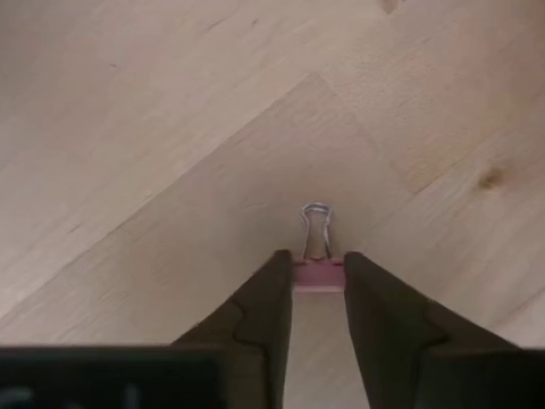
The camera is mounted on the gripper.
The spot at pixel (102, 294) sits 4.2 inches from the camera.
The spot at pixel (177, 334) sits 4.1 inches from the camera.
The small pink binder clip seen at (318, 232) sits 3.7 inches from the camera.
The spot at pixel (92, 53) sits 4.0 inches from the camera.
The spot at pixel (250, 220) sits 3.8 inches from the camera.
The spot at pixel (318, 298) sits 3.7 inches from the camera.
